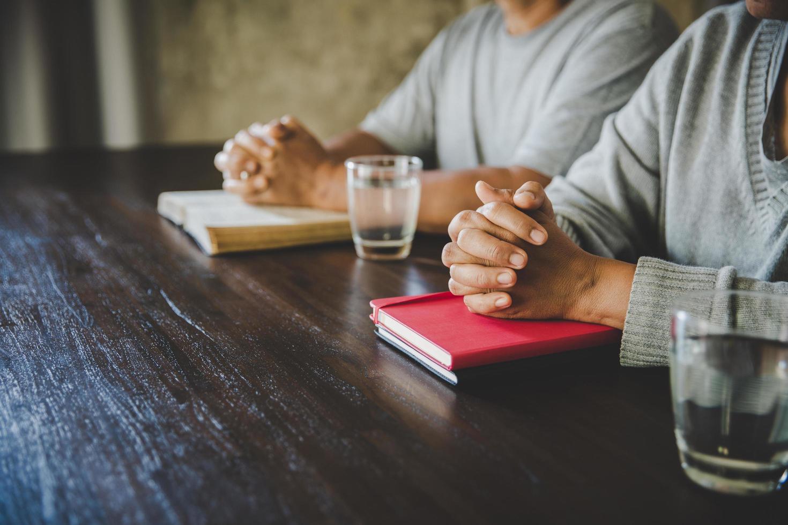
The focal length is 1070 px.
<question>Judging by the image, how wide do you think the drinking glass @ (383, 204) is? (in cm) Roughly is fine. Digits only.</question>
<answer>7</answer>
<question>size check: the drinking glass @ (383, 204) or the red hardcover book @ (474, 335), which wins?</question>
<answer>red hardcover book</answer>
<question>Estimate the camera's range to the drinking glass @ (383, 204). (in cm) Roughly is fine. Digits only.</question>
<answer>104</answer>
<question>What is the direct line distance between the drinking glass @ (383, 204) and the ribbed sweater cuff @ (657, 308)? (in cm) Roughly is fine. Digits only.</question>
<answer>33</answer>
